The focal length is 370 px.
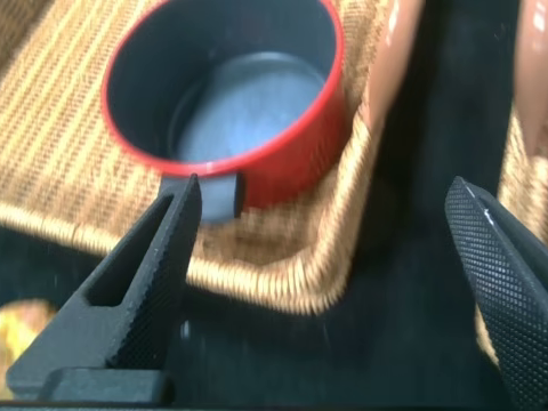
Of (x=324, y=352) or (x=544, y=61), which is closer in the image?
(x=544, y=61)

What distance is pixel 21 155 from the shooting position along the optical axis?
0.337 meters

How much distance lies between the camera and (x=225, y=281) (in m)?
0.180

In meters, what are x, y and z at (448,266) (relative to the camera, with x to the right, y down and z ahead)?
(0.102, 0.036, 0.210)

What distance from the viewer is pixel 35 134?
0.345 m

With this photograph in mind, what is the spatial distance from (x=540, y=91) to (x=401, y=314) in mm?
131

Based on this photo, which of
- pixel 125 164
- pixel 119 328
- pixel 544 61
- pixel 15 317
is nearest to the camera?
pixel 119 328

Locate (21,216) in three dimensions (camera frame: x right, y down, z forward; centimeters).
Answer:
(-15.3, 0.7, 23.2)

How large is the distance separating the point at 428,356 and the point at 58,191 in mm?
294

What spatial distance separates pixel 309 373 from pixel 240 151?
0.150 metres

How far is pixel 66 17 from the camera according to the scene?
0.402m

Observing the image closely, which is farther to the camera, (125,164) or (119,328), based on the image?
(125,164)

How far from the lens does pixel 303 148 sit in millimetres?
209

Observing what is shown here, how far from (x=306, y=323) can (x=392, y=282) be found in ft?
0.185

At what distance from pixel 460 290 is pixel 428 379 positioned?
0.052 meters

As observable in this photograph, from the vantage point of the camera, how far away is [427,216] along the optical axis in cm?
22.4

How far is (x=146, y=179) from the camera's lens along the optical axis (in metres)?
0.288

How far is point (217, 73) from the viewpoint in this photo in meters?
0.284

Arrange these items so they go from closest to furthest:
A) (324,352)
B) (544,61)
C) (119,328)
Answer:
(119,328)
(544,61)
(324,352)

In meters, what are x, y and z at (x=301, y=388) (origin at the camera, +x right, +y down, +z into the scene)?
(0.016, 0.103, 0.207)

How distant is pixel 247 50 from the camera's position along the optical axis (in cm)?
27.9

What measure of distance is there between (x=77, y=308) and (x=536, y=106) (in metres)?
0.167

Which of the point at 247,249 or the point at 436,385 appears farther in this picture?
the point at 247,249
